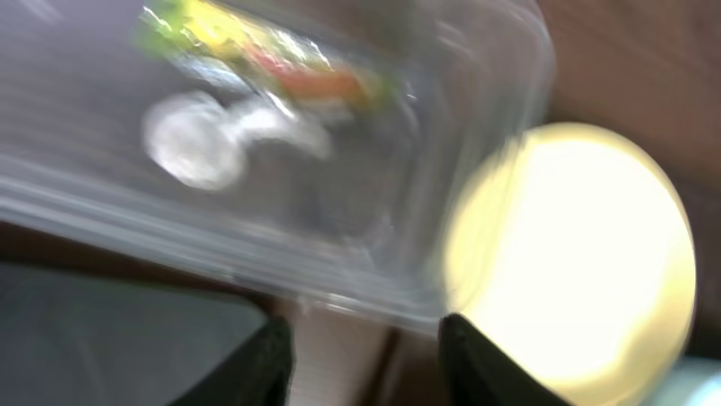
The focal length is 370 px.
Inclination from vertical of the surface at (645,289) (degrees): 66
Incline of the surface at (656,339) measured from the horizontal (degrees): 53
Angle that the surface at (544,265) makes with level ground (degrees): 2
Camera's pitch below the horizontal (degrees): 80
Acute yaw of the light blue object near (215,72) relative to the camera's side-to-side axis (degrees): 20
